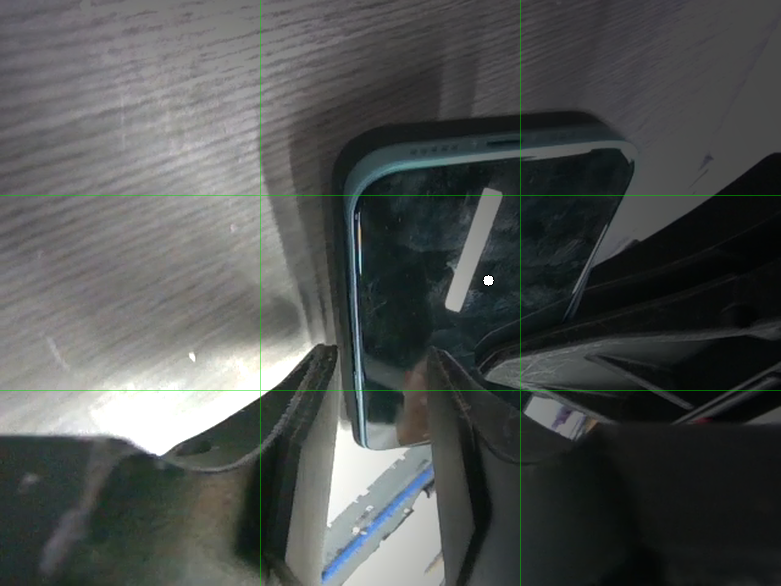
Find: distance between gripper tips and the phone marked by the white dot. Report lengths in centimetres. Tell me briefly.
My estimate: 4.1 centimetres.

